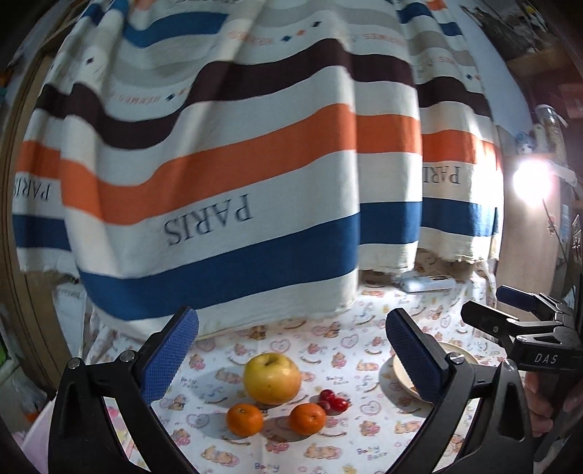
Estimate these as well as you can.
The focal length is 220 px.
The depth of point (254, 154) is 0.278 m.
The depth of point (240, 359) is 0.352 m.
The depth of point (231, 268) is 0.284 m.
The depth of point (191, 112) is 0.222 m.
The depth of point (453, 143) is 0.313 m.
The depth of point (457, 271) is 0.452 m.
